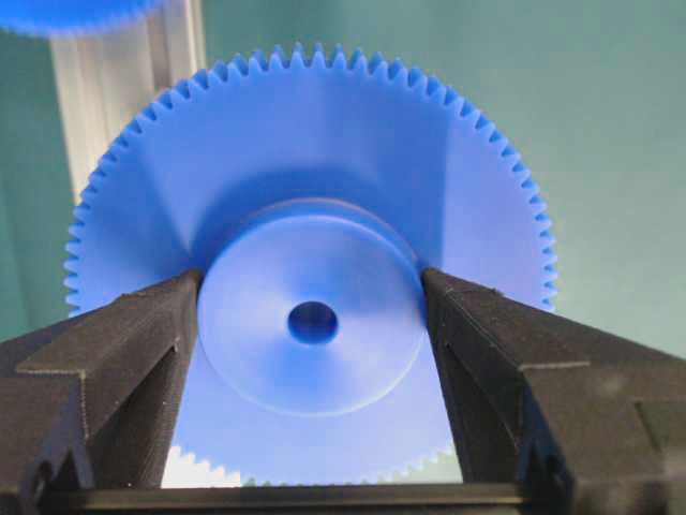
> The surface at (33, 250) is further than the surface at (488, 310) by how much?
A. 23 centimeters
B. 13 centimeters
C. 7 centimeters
A. 23 centimeters
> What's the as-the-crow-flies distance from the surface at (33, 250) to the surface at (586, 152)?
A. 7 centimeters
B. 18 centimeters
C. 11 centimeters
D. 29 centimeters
D. 29 centimeters
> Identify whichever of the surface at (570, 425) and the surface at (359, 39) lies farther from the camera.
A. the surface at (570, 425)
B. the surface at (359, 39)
B. the surface at (359, 39)
